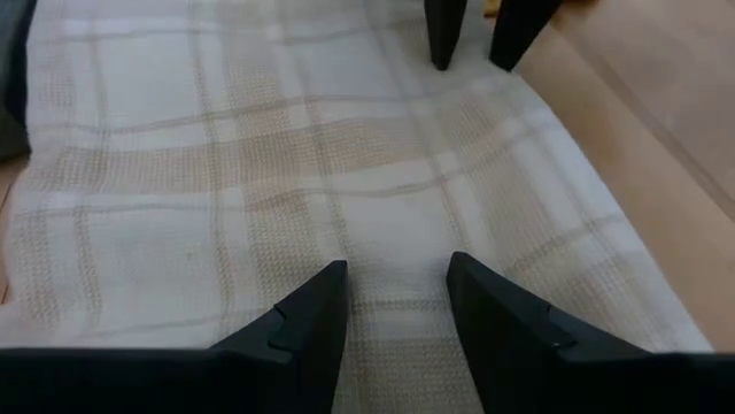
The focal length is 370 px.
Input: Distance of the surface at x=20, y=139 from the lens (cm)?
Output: 16.0 cm
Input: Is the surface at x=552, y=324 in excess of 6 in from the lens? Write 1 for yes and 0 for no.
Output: 0
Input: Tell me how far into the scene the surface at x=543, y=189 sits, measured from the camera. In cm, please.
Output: 11.8 cm
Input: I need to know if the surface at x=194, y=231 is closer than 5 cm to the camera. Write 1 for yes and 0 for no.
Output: 0
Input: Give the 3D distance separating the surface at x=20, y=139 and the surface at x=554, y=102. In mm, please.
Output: 228 mm
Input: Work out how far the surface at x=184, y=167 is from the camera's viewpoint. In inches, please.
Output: 5.3 in
